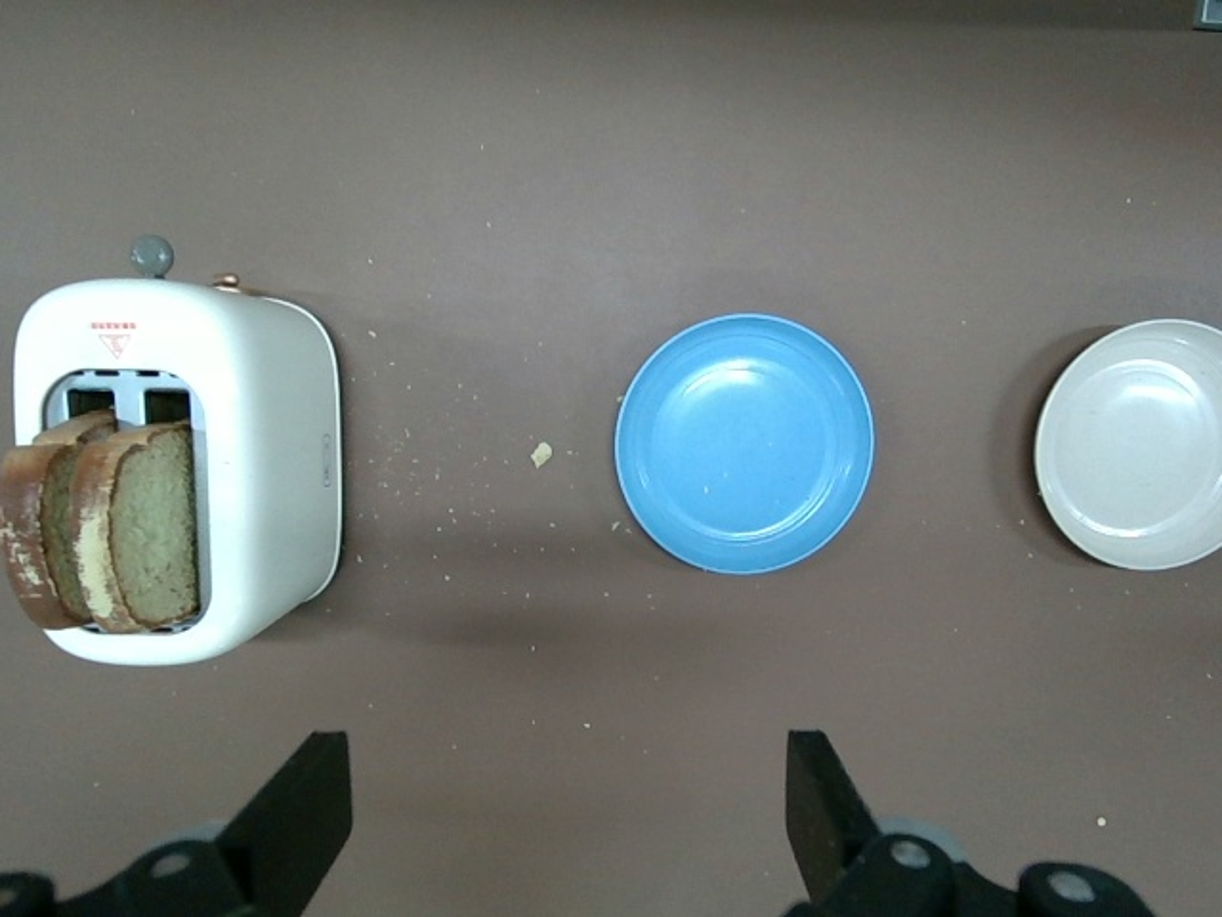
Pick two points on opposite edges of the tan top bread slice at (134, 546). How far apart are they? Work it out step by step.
True span ≈ 10.2 cm
Edge pixels: (129, 430), (138, 631)
Span in the image = sqrt((138 - 129)^2 + (631 - 430)^2) = 201 px
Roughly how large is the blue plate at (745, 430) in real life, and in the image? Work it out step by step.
True span ≈ 19.8 cm
Edge pixels: (615, 443), (873, 443)
Span in the image = 873 - 615 = 258 px
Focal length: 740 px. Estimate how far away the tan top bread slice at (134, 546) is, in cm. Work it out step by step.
Depth = focal length * true span / span in the image = 740 * 10.2 / 201 = 37.6 cm
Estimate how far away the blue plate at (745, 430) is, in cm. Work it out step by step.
Depth = focal length * true span / span in the image = 740 * 19.8 / 258 = 56.8 cm
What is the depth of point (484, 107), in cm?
54.9
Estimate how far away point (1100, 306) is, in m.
0.585
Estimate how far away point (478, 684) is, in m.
0.599
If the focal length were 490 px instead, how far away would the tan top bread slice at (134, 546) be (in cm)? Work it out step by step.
Depth = focal length * true span / span in the image = 490 * 10.2 / 201 = 24.9 cm
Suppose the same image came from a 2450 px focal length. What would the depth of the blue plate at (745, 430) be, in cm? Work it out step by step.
Depth = focal length * true span / span in the image = 2450 * 19.8 / 258 = 188.0 cm
